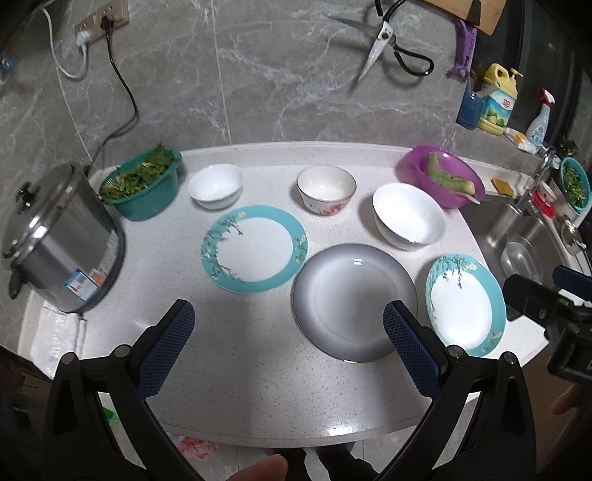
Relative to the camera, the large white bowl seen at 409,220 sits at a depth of 45.3 centimeters.
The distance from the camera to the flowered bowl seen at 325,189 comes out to 50.6 centimeters.
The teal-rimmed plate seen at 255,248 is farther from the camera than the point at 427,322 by 9.8 centimeters.
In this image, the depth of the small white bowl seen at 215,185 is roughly 50.4 centimeters.
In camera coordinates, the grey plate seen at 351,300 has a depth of 34.7 centimeters.
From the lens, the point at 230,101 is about 43.1 centimeters away.
